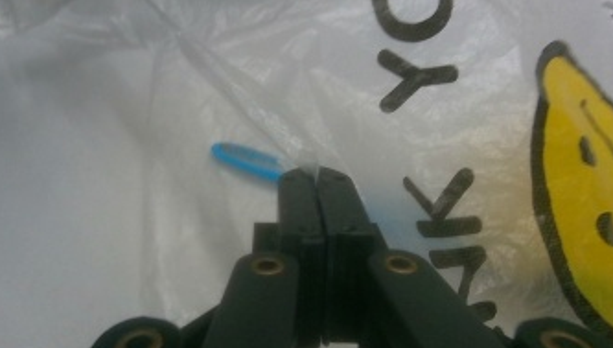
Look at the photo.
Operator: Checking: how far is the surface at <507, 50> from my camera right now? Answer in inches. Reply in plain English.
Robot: The surface at <507, 50> sits 9.0 inches from the camera.
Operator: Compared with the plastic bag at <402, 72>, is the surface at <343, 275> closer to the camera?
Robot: Yes
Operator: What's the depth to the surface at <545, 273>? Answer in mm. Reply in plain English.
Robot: From the viewpoint of this photo, the surface at <545, 273> is 171 millimeters away.
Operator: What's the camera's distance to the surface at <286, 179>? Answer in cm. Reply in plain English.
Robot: In camera coordinates, the surface at <286, 179> has a depth of 10.9 centimeters.
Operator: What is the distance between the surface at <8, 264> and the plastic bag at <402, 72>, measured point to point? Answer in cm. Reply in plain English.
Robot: The estimated distance from the plastic bag at <402, 72> to the surface at <8, 264> is 22.5 centimeters.
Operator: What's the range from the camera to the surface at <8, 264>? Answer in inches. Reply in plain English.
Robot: Along the camera's viewing axis, the surface at <8, 264> is 7.2 inches out.
